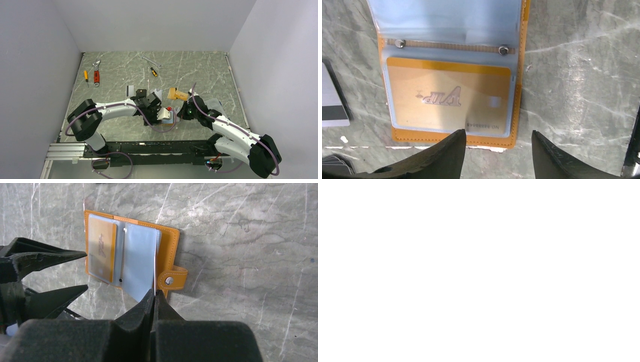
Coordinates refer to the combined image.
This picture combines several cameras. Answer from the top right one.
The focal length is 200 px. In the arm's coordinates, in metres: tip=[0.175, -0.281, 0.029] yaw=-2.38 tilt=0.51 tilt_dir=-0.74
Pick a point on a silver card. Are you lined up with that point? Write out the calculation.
Silver card: at (326, 96)
Where the gripper would land: (499, 129)
Offset right in the picture: about -0.138 m
Offset up in the picture: about 0.024 m
Picture right, in the arm's axes = (cos(yaw), sin(yaw)) = (cos(-2.38), sin(-2.38)) = (-0.724, -0.690)
Picture up, in the arm's axes = (-sin(yaw), cos(yaw)) = (0.690, -0.724)
Move = offset right * picture right + offset up * picture up = -0.138 * (-0.724, -0.690) + 0.024 * (0.690, -0.724) = (0.116, 0.078) m
New position = tip + move = (0.175, -0.281) + (0.116, 0.078) = (0.291, -0.203) m
Distance to move = sqrt(0.116^2 + 0.078^2) = 0.140 m
Lined up (within 0.02 m)? 0.140 >= 0.02, so no
